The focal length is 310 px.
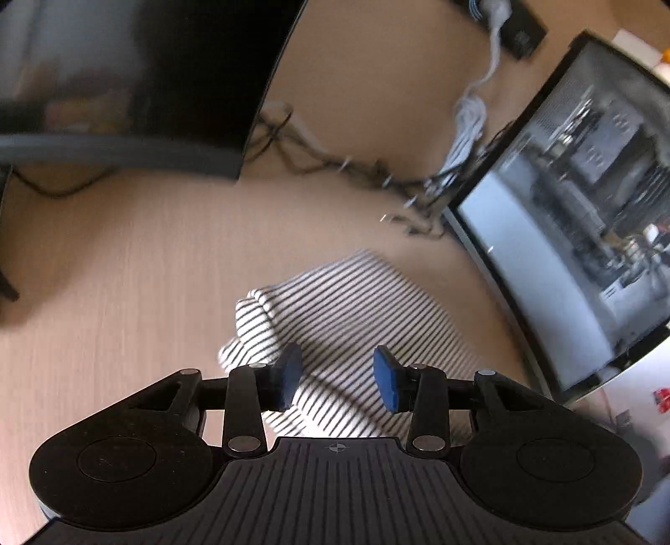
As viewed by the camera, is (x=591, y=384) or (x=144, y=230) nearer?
(x=144, y=230)

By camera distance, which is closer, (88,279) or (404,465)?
(404,465)

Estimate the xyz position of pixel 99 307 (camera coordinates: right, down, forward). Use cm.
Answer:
(-15.9, 2.2, 16.0)

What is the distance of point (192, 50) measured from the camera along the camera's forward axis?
106mm

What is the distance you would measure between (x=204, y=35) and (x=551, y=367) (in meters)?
0.437

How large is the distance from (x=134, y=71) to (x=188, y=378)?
140 mm

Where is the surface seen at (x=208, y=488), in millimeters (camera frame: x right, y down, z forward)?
(-24, 39, 43)

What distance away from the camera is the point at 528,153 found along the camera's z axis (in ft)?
1.145

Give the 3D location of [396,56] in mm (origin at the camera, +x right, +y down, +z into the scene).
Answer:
(71, -268, 311)

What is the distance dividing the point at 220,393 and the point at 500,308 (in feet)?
1.322

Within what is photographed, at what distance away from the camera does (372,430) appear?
0.413 feet

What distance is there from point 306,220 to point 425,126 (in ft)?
0.819

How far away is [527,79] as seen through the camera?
0.363 metres

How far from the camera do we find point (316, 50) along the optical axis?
28.2cm

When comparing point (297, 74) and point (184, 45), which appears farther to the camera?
point (297, 74)

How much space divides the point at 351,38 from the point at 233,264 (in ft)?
0.923

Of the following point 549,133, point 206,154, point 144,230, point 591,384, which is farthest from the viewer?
point 549,133

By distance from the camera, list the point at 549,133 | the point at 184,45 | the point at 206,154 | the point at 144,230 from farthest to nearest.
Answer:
the point at 549,133
the point at 144,230
the point at 206,154
the point at 184,45

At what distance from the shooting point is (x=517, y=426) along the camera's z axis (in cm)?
5.7

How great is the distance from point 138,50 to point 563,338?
1.454ft

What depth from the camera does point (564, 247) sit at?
0.303 m

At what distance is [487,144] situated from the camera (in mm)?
430

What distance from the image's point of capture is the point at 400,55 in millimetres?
312
